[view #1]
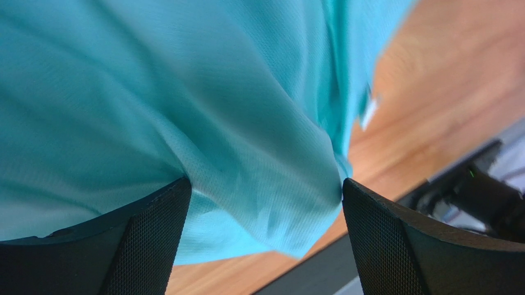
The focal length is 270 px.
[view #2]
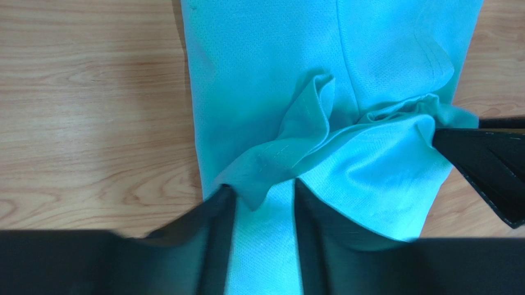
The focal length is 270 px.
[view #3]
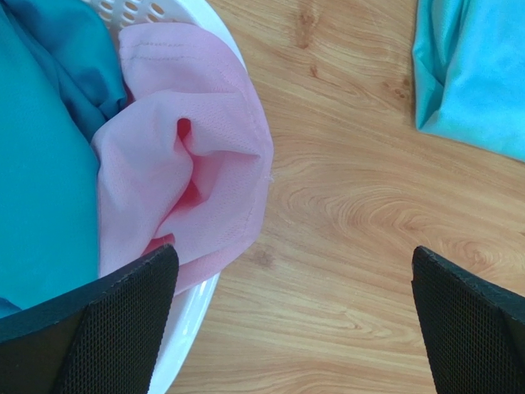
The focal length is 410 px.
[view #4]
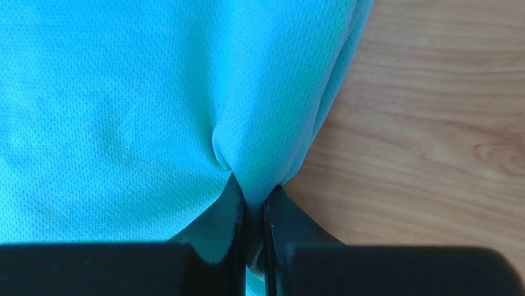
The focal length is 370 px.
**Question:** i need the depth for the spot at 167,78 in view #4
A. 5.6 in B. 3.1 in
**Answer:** A.

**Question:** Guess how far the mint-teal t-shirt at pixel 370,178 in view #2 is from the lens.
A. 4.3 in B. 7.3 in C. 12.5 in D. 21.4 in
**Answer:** B.

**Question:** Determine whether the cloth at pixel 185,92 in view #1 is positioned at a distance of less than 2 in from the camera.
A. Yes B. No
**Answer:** B.

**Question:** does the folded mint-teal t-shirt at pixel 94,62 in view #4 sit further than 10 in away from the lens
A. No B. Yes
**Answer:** A.

